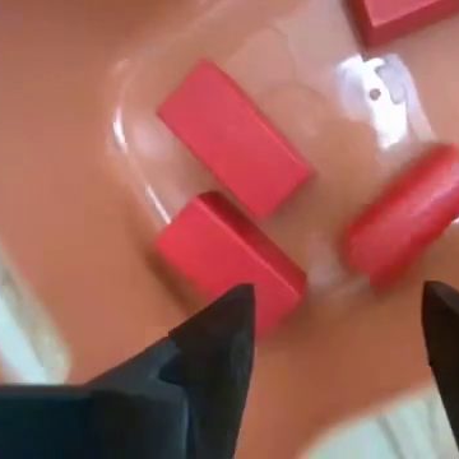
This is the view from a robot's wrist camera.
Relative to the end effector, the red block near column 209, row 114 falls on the left.
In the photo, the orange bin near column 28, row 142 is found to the left of the gripper.
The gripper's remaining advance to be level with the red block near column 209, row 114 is 0.064 m.
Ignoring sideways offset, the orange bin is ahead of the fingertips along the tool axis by 0.060 m.
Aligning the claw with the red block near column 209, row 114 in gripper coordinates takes 0.042 m to the left and 0.043 m up.
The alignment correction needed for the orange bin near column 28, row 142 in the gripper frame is 0.110 m to the left and 0.034 m up.
